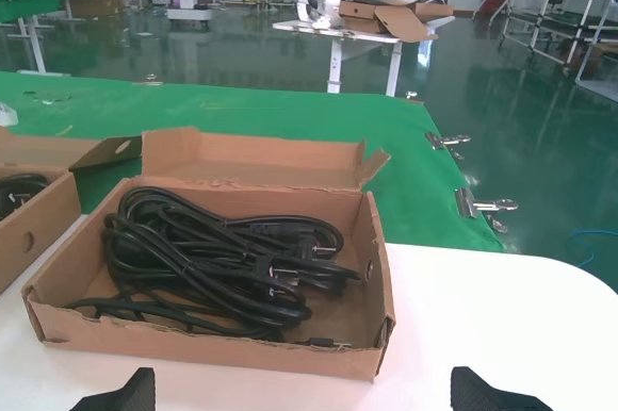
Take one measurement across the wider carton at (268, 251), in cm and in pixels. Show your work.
True span: about 24.9 cm
Edge pixels: (75, 232), (387, 264)
Span in the image = sqrt((387 - 75)^2 + (264 - 232)^2) = 314 px
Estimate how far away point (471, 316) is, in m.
0.34
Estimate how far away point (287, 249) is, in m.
0.40
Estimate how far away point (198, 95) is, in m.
0.87
